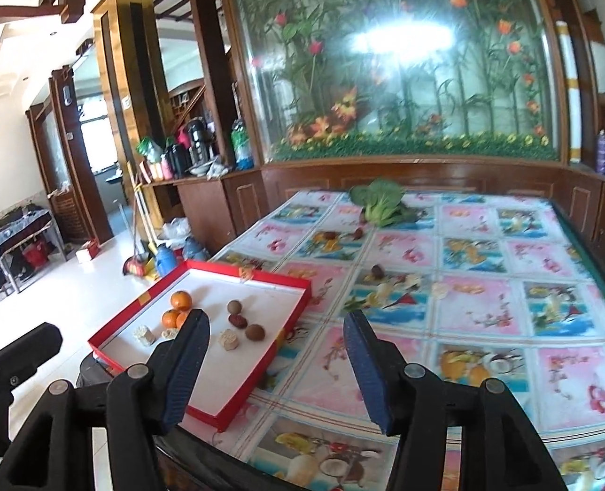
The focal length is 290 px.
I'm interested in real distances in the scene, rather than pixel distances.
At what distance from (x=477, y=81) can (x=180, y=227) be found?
217.2 centimetres

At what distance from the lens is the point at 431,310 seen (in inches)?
14.87

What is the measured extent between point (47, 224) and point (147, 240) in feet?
6.165

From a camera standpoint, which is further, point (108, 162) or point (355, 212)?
point (108, 162)

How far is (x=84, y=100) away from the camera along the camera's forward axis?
377.7 centimetres

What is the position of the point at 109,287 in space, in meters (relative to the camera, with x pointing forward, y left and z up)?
(2.097, 1.664, -0.377)

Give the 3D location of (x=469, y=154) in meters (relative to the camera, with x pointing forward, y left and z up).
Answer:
(1.256, -0.870, 0.458)

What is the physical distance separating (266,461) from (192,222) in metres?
1.917

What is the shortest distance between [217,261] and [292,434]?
411 millimetres

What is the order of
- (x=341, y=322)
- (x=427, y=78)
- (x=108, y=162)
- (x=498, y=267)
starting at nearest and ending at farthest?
(x=341, y=322)
(x=498, y=267)
(x=427, y=78)
(x=108, y=162)

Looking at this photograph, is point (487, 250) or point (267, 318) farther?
point (487, 250)

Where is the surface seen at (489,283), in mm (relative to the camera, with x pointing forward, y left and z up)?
(396, -305, -62)

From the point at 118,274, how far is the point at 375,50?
270.8 cm

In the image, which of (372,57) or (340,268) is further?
(372,57)

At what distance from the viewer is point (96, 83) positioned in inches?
148.50

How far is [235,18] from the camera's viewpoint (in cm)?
131.7

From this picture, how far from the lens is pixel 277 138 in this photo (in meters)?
1.666

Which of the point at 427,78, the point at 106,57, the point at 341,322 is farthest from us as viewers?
the point at 106,57

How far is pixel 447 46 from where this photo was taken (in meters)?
1.074

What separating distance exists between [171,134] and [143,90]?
465 mm

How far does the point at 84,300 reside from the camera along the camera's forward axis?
1.935 meters

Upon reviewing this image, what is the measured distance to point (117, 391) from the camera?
0.059m

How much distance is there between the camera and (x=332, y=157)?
1.553 metres
